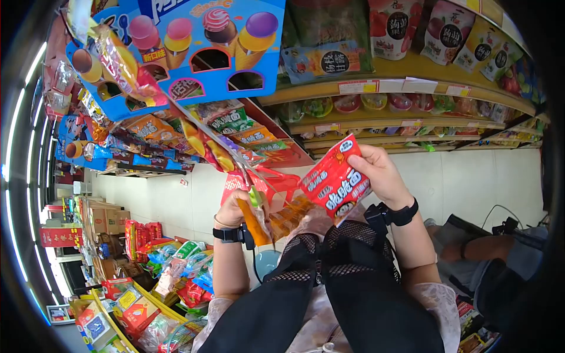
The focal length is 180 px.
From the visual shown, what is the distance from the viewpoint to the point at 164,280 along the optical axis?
1171 millimetres

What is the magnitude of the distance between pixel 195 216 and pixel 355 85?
1.933m

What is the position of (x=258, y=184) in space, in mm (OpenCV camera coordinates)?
(-120, 84, 1006)

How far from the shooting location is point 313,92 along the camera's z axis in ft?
1.211

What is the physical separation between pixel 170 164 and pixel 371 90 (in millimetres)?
662

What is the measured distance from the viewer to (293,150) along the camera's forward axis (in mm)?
945

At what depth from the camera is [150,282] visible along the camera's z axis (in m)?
1.315

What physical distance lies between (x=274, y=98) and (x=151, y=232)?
2.340 meters

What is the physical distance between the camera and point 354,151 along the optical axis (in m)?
0.260

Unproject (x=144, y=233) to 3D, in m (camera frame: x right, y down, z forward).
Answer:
(-1.704, 0.807, 1.700)

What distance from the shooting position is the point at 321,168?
0.846 feet

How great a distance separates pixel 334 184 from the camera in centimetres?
27.6

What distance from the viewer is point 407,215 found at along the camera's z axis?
0.247 meters

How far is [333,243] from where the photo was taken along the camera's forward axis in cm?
37.1

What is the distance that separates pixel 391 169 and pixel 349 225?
0.727 ft

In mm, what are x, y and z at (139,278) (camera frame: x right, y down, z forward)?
(-1571, 1226, 1277)

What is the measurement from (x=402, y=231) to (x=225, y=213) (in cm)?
35.4

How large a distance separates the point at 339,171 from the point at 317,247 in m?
0.205
